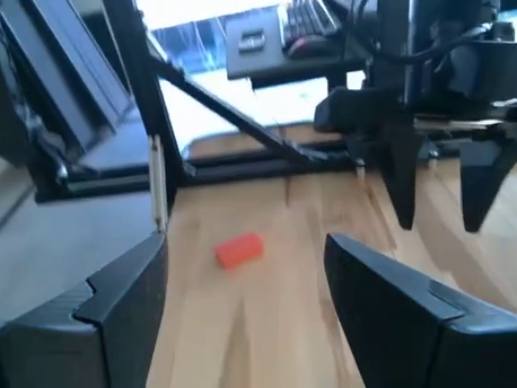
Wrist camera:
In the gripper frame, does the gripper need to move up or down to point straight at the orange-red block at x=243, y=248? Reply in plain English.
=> For pointing at the orange-red block at x=243, y=248, the required vertical shift in the gripper's own frame is down.
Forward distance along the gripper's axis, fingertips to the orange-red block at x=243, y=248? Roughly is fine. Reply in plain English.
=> The orange-red block at x=243, y=248 lies ahead of the gripper tips, along the gripper axis, by 34 cm.
